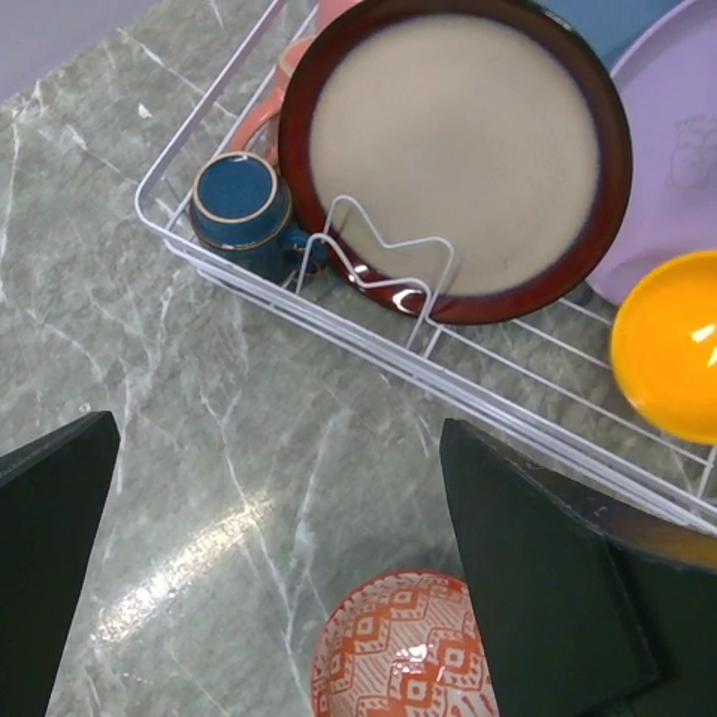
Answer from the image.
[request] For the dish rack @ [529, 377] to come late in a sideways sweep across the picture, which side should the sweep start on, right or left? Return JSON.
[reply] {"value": "left"}
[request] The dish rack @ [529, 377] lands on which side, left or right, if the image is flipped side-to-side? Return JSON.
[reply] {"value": "left"}
